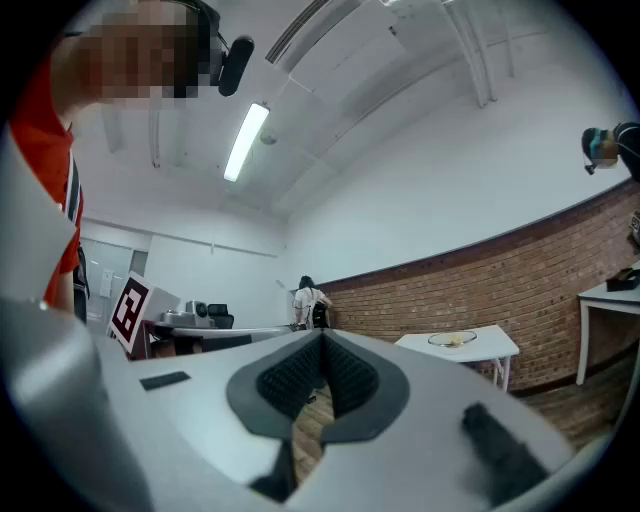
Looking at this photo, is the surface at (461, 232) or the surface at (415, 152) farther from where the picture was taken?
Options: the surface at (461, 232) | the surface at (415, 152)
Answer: the surface at (415, 152)
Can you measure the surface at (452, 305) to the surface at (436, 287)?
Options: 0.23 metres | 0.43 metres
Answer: 0.23 metres
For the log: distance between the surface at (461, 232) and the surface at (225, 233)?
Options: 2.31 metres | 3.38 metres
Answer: 3.38 metres
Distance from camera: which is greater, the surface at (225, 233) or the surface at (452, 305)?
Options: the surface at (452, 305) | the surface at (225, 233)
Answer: the surface at (225, 233)
